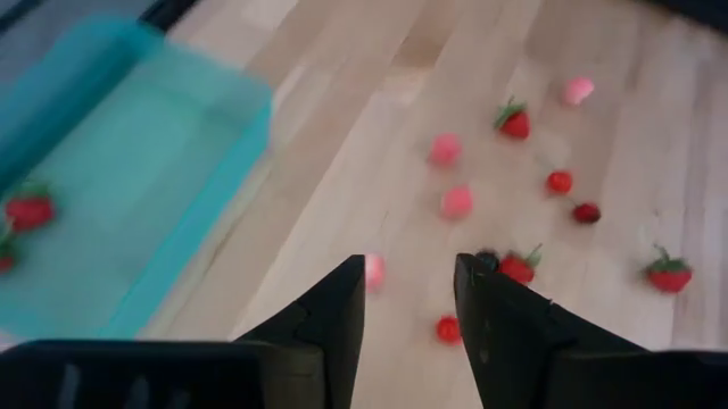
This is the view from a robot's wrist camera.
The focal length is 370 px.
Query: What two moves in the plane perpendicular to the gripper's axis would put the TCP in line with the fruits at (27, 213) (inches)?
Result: Left: 11.3 inches / down: 1.9 inches
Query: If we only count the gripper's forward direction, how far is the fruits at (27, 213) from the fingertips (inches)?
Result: Approx. 7.1 inches
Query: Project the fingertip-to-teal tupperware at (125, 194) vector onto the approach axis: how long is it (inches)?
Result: Approx. 8.8 inches
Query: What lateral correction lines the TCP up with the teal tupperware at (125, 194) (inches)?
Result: Left: 9.2 inches
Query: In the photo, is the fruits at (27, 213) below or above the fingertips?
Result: Above
